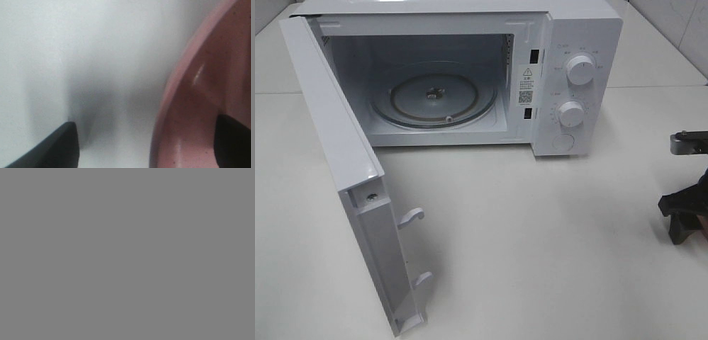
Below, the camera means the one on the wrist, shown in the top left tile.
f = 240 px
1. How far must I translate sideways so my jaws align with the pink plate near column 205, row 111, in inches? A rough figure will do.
About 1 in to the right.
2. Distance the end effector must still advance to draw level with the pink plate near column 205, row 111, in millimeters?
About 8 mm, forward only.
